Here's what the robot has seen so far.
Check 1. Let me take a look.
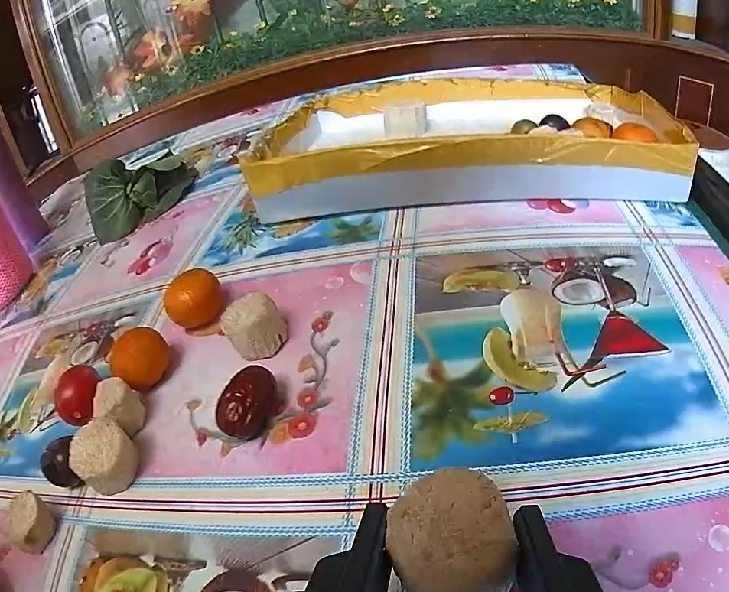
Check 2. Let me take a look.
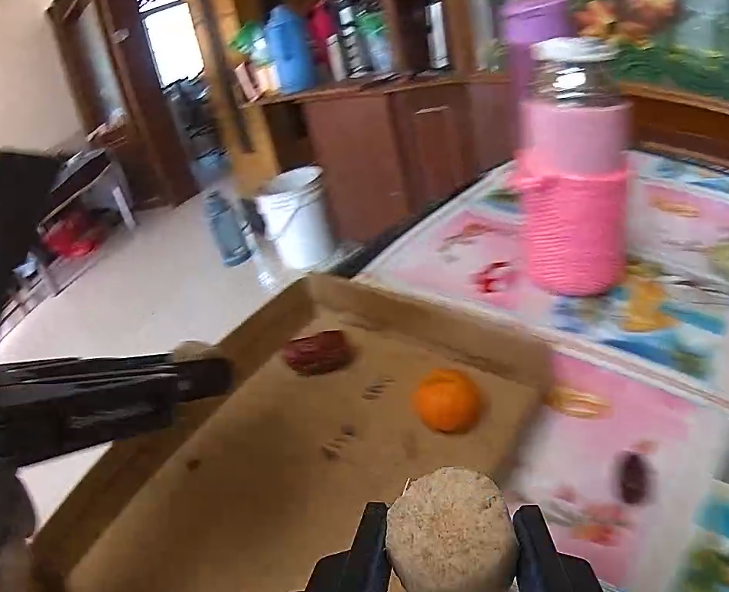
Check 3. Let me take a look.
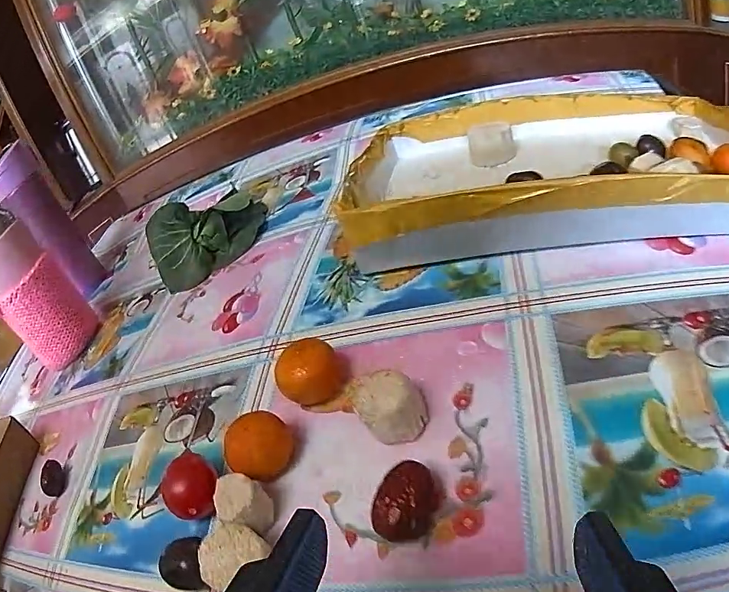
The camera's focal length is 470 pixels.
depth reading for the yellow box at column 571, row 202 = 232 mm.
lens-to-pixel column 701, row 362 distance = 166 mm.
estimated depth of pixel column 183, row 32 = 1148 mm.
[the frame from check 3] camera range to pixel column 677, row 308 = 194 mm.
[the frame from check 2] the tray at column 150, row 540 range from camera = 238 mm.
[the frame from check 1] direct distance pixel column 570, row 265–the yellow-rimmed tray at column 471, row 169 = 86 mm.
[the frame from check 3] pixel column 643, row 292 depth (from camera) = 209 mm.
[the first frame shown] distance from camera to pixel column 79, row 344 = 277 mm.
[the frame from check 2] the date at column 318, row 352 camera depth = 309 mm.
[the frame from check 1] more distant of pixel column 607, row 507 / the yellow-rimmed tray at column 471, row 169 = The yellow-rimmed tray at column 471, row 169.
